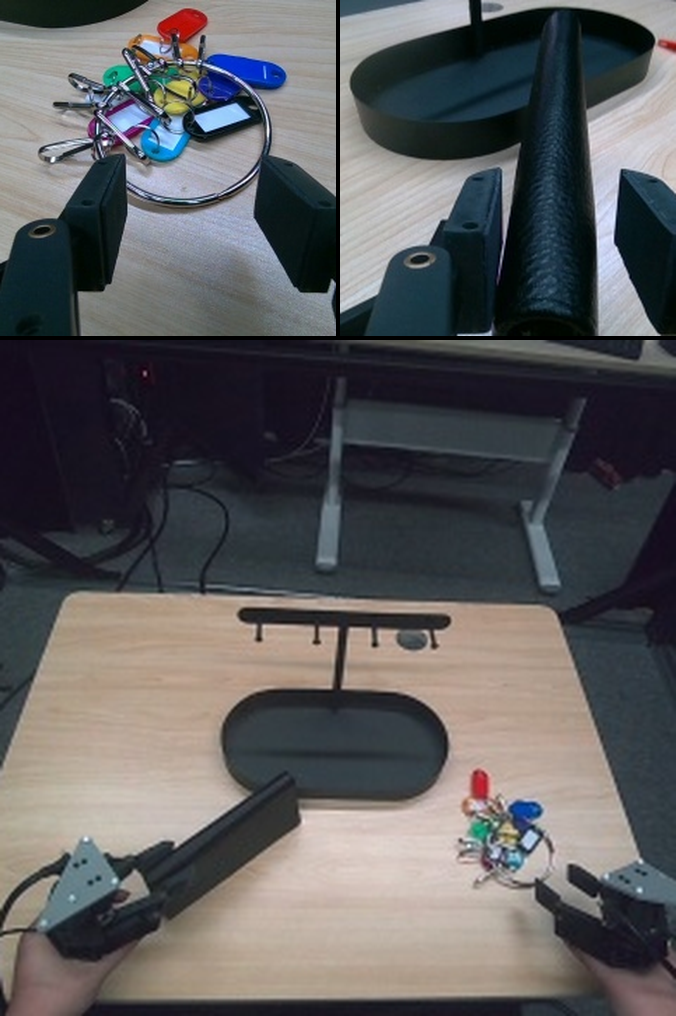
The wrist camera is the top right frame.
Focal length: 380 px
Depth estimate for the long black grained-leather case @ (x=550, y=206), please. I need it in inches. Answer: 3.6 inches
How far is the spot at (x=587, y=321) to the long black grained-leather case @ (x=550, y=206), in inches? Answer: 1.2 inches
The spot at (x=441, y=213) closer than 10 inches to the lens? Answer yes or no. Answer: yes
I want to know how far the spot at (x=588, y=248) is from the camera. I need it in inches. Answer: 3.4 inches
Estimate depth: the spot at (x=504, y=319). I need it in inches. Answer: 2.9 inches
Is the spot at (x=637, y=204) nearer to the point the photo was taken from than the spot at (x=437, y=281)? Answer yes or no. Answer: no
